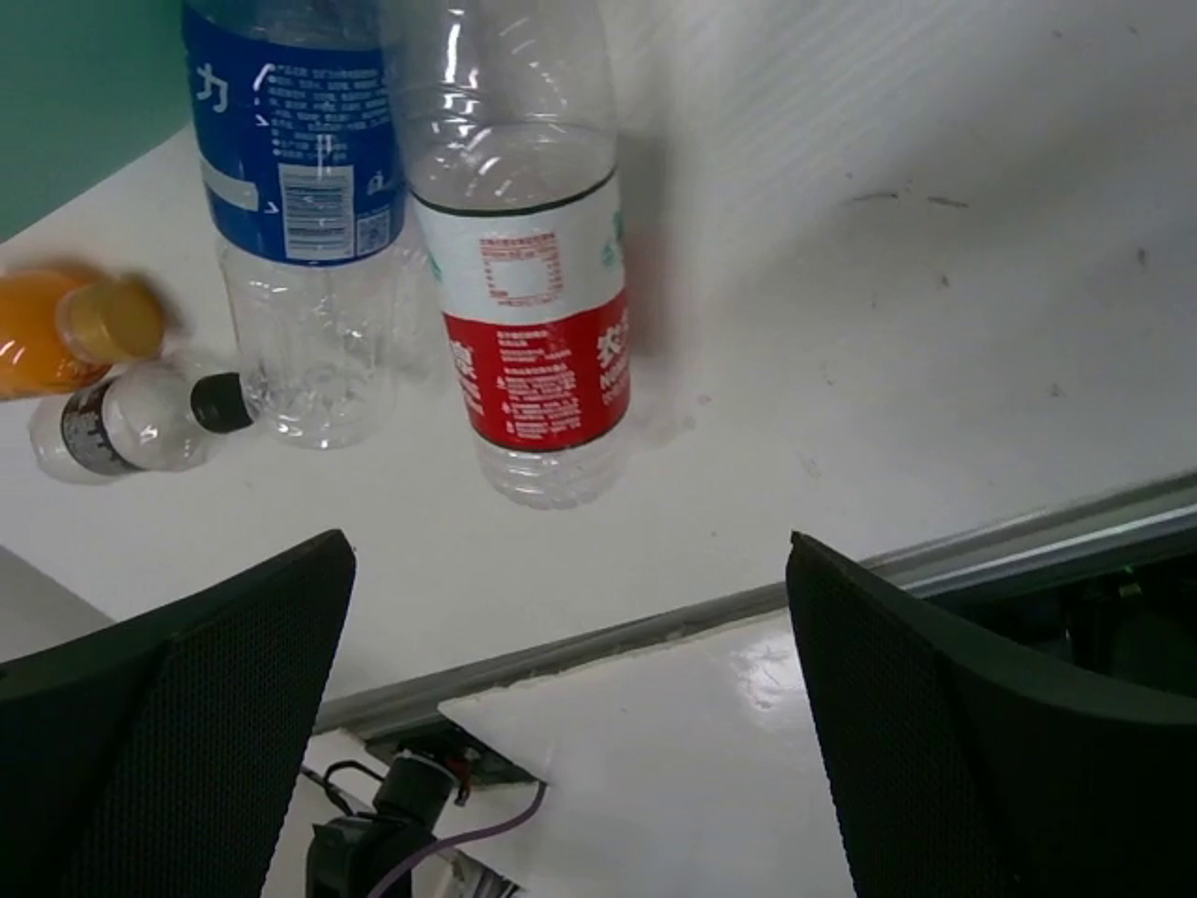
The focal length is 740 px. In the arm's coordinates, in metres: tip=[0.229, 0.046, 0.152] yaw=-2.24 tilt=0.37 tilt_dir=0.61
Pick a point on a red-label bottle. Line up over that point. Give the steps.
Red-label bottle: at (533, 281)
Spot straight below the gripper: (731, 229)
Offset right in the image ≈ -0.045 m
Offset up in the image ≈ 0.004 m
Image right, in the arm's axes = (cos(yaw), sin(yaw)) = (cos(-2.24), sin(-2.24)) = (-0.620, -0.784)
Image up, in the arm's axes = (-sin(yaw), cos(yaw)) = (0.784, -0.620)
Move = offset right × image right + offset up × image up = -0.045 × (-0.620, -0.784) + 0.004 × (0.784, -0.620) = (0.031, 0.033) m
Goal = tip + move = (0.229, 0.046) + (0.031, 0.033) = (0.260, 0.079) m
Distance to move = √(0.031² + 0.033²) = 0.045 m
Lined up to begin with (within 0.02 m)? 0.045 ≥ 0.02, so no
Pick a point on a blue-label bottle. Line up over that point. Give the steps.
Blue-label bottle: at (300, 188)
Spot straight below the gripper: (731, 229)
Offset right in the image ≈ -0.122 m
Offset up in the image ≈ 0.020 m
Image right, in the arm's axes = (cos(yaw), sin(yaw)) = (cos(-2.24), sin(-2.24)) = (-0.620, -0.784)
Image up, in the arm's axes = (-sin(yaw), cos(yaw)) = (0.784, -0.620)
Move = offset right × image right + offset up × image up = -0.122 × (-0.620, -0.784) + 0.020 × (0.784, -0.620) = (0.091, 0.083) m
Goal = tip + move = (0.229, 0.046) + (0.091, 0.083) = (0.320, 0.129) m
Distance to move = √(0.091² + 0.083²) = 0.123 m
Lined up to begin with (within 0.02 m)? 0.123 ≥ 0.02, so no
